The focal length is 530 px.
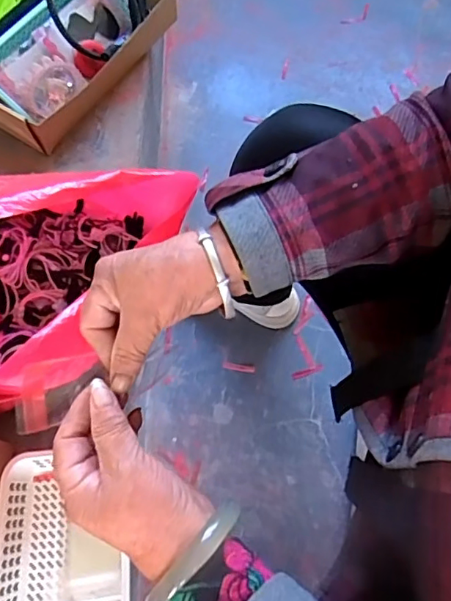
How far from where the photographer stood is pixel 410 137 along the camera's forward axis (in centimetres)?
34.1

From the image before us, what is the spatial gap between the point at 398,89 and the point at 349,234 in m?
0.82

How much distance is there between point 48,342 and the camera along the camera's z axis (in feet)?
1.44

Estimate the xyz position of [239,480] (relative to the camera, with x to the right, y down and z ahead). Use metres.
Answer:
(0.020, 0.252, 0.792)

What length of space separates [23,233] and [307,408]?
1.571 ft

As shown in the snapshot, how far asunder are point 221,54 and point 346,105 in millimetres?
281

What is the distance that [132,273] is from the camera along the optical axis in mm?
340

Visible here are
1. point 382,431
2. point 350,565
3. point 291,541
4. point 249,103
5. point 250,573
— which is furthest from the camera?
point 249,103

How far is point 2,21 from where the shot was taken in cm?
73.9

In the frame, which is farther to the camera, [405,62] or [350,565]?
[405,62]

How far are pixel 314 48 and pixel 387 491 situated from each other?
3.165 ft

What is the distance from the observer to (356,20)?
1.09 metres

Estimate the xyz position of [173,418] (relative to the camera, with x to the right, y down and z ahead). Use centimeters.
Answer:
(-7.7, 17.1, 81.8)

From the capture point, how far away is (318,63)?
3.457 ft

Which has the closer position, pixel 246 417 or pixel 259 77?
pixel 246 417

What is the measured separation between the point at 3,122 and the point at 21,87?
0.06 meters

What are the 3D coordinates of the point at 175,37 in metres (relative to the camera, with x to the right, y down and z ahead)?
(-0.106, -0.563, 1.076)

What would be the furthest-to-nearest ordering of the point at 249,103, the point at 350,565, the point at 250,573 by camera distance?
1. the point at 249,103
2. the point at 350,565
3. the point at 250,573

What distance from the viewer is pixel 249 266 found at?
33.7 cm

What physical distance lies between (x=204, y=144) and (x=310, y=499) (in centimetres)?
63.3

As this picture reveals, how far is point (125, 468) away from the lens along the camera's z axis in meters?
0.32

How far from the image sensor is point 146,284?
0.34 meters
